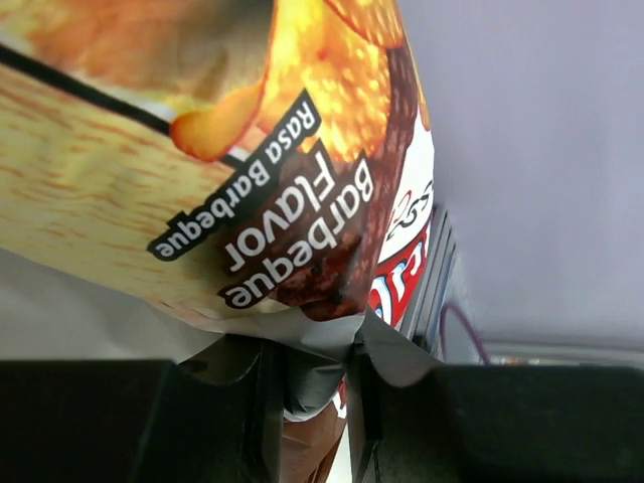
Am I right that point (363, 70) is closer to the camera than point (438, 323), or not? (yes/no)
yes

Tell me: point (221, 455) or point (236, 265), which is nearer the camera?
point (221, 455)

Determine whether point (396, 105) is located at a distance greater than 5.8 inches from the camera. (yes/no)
no

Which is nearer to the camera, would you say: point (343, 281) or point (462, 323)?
point (343, 281)

